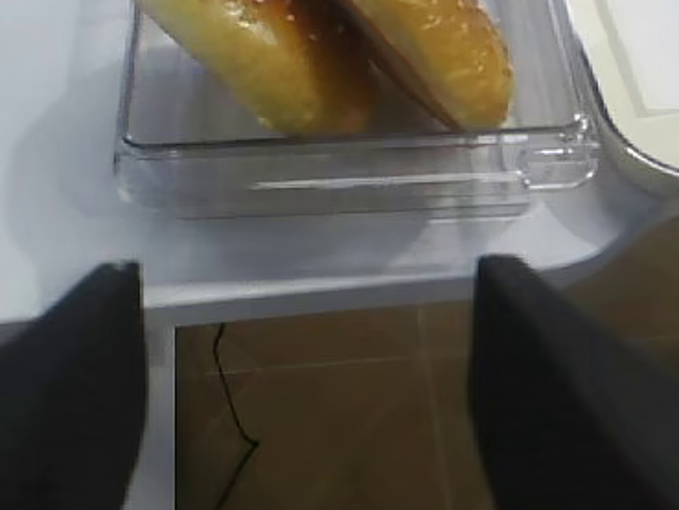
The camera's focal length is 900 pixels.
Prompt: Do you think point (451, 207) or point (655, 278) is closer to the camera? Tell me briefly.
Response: Point (451, 207) is closer.

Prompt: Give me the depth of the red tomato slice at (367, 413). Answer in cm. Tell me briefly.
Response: I can't find the red tomato slice in this picture.

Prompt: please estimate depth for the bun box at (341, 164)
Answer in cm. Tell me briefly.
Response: 26.6 centimeters or so.

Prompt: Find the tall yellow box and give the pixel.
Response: I don't see any tall yellow box in this image.

